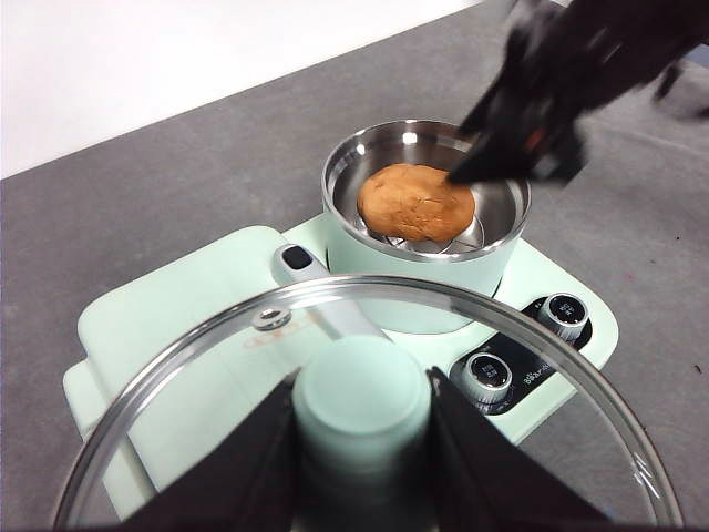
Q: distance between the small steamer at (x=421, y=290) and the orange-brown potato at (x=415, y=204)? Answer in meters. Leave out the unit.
0.200
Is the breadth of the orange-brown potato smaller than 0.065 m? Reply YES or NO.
NO
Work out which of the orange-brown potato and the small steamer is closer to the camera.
small steamer
